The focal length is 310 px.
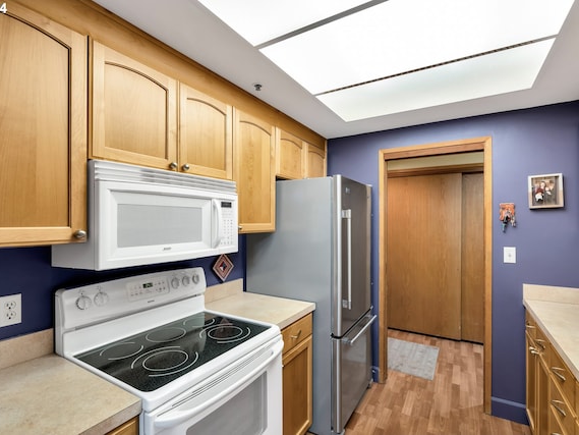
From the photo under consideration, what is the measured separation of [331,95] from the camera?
6.67 ft

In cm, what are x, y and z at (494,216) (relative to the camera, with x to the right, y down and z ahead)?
(149, -1, 230)

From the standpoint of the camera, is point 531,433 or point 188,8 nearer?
point 188,8

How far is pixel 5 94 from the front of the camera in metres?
0.93

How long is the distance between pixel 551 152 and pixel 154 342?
268 centimetres

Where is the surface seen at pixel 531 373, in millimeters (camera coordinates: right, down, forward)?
(1551, 998, 2028)

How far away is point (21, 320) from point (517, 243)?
2853mm

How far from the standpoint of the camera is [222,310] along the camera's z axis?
6.25 ft

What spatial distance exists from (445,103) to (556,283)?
4.66 ft

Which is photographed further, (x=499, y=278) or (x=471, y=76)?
(x=499, y=278)

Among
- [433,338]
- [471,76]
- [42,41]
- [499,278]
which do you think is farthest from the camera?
[433,338]

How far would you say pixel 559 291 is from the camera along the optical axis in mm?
2105

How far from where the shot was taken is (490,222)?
2308mm

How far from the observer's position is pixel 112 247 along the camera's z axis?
1128mm

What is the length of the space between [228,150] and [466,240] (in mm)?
3029

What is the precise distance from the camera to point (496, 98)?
80.4 inches

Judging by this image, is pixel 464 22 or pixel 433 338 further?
pixel 433 338

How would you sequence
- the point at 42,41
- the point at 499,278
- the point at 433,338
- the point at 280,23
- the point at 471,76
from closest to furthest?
1. the point at 42,41
2. the point at 280,23
3. the point at 471,76
4. the point at 499,278
5. the point at 433,338

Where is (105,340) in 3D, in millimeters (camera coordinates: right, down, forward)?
(-810, 541, 1368)

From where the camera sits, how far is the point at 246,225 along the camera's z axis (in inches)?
75.0

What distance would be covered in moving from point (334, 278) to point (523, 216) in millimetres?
1426

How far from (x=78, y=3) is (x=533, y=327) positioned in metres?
2.79

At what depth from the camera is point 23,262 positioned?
1228 millimetres
